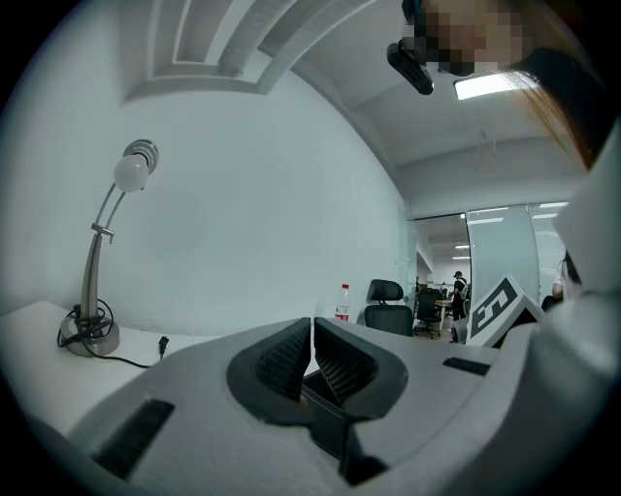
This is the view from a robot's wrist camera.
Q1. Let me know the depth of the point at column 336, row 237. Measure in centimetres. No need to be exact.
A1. 86

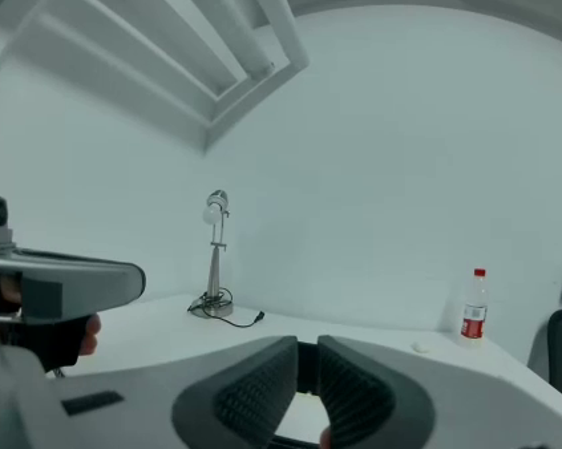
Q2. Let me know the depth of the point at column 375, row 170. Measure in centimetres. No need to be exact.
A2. 66

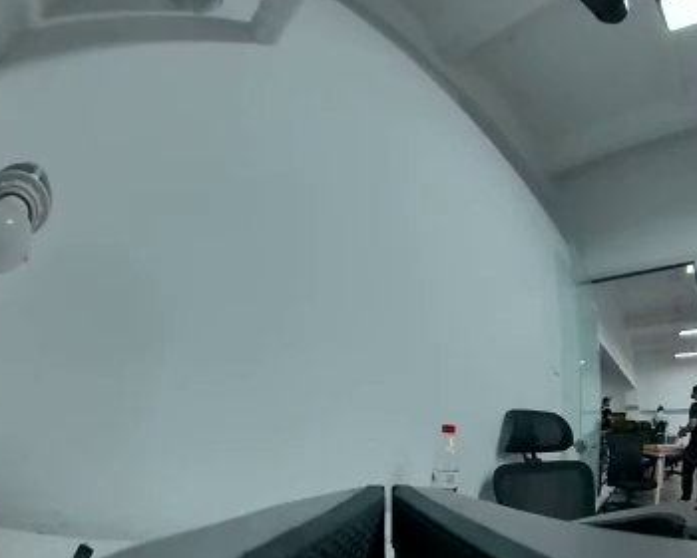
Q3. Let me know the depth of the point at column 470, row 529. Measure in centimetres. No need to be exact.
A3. 6

